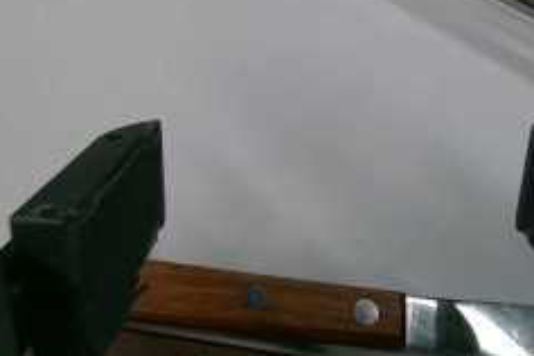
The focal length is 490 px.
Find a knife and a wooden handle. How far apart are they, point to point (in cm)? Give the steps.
Knife: at (194, 298), depth: about 11.9 cm
Wooden handle: at (267, 307), depth: about 11.8 cm
Gap in the image plane: about 1.8 cm
Depth gap = 11.9 - 11.8 = 0.1 cm
Distance = sqrt(gap in the image plane^2 + depth gap^2) = sqrt(1.8^2 + 0.1^2) = 1.8 cm
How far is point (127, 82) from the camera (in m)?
0.176
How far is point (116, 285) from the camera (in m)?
0.071
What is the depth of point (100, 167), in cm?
7.2
